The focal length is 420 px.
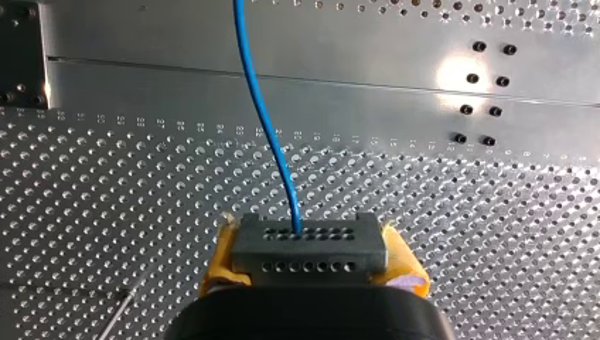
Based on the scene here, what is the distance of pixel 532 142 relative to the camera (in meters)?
0.443

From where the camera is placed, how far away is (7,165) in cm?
44.7

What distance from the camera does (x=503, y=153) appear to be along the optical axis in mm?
447

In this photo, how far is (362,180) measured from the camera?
45.4 cm

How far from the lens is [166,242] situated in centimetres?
47.6

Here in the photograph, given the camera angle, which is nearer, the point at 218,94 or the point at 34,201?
the point at 218,94

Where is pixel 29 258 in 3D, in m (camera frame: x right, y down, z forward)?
(-0.307, 0.086, 0.480)

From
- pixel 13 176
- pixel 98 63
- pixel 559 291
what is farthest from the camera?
pixel 559 291

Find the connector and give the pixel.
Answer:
(309, 251)

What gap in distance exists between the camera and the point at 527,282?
495 millimetres

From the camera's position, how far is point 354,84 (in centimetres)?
42.5

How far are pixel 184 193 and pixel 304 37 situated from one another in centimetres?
20.4

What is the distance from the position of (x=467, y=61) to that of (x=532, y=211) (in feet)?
0.600

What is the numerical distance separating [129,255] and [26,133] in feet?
0.539

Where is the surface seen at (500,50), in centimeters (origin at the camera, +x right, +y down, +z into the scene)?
(19.2, -12.7, 41.5)

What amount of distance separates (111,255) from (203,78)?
22.6cm

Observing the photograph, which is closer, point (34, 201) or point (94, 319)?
point (34, 201)

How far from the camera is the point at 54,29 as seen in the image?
406mm
